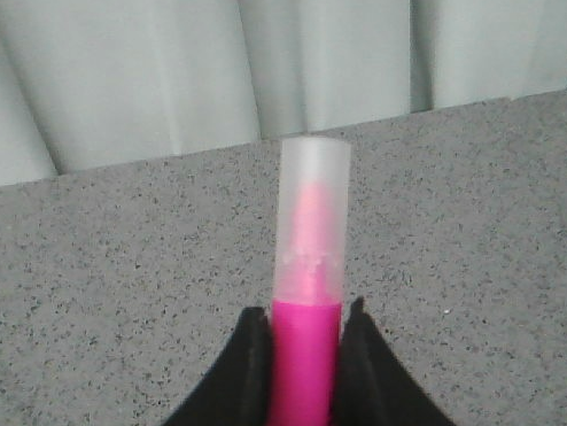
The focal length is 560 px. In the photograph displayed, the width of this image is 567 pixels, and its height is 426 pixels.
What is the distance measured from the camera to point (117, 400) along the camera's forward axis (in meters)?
0.297

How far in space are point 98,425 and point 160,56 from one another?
23.3 cm

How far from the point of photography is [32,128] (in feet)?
1.373

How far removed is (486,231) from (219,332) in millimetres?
185

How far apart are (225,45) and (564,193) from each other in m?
0.261

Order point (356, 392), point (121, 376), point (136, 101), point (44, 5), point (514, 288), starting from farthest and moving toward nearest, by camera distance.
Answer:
point (136, 101) > point (44, 5) > point (514, 288) > point (121, 376) > point (356, 392)

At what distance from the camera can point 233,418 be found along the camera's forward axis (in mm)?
76

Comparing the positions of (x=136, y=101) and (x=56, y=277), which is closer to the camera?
(x=56, y=277)

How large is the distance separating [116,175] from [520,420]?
12.33 inches

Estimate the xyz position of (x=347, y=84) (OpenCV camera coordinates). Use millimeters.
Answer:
(51, -102, 444)

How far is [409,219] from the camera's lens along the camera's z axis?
38.3cm

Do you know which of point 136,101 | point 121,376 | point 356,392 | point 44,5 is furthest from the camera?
point 136,101

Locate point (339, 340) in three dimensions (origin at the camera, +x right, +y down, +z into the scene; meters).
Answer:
(0.010, 0.024, 0.106)

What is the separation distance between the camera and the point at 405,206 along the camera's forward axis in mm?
394

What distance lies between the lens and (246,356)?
3.65 inches

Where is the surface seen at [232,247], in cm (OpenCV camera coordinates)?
(-3.3, 2.2, 37.1)

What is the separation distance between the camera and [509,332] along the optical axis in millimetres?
314

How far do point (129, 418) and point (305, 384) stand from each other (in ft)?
0.701

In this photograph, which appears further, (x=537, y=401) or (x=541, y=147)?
(x=541, y=147)

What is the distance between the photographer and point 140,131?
1.477ft

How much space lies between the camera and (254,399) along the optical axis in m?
0.082

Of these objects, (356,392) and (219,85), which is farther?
(219,85)

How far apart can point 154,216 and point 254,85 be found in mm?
130
